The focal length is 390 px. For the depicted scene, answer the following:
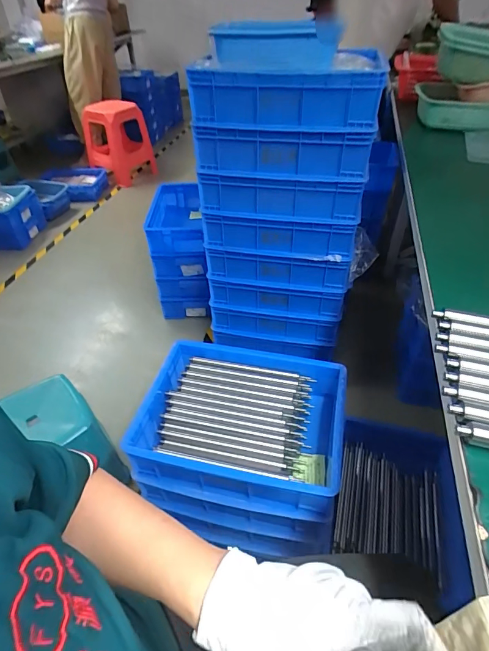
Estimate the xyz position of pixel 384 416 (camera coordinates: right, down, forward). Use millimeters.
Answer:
(445, 289, 1233)

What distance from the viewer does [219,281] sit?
3.682 ft

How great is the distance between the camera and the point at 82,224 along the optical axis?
223.9cm

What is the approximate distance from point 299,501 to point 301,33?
0.86 m

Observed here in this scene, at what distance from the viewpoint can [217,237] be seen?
1036 mm

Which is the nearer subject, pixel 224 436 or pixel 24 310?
pixel 224 436

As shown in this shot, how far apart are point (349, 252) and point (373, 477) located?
0.58m

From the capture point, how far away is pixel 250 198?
929 millimetres

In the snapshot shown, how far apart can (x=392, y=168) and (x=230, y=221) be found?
75.4cm

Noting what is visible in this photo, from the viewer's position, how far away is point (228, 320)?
1.22m

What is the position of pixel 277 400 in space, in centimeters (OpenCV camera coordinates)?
(6.9, 16.0, 82.2)

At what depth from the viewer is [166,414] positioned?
2.639 feet

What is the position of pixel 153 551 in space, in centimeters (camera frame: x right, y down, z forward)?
(-6.3, 15.6, 26.6)

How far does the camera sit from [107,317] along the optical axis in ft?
5.22

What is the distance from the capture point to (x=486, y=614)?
0.832ft

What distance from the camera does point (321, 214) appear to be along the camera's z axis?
0.92 metres

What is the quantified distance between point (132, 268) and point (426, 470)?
1451 millimetres

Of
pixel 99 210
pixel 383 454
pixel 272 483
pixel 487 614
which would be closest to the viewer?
pixel 487 614

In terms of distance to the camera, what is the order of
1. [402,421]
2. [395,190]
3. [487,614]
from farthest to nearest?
[395,190] → [402,421] → [487,614]

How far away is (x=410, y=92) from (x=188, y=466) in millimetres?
1156

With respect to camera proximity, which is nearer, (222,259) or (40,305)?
(222,259)

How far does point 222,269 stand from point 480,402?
2.705ft

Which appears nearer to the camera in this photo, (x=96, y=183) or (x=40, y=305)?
(x=40, y=305)
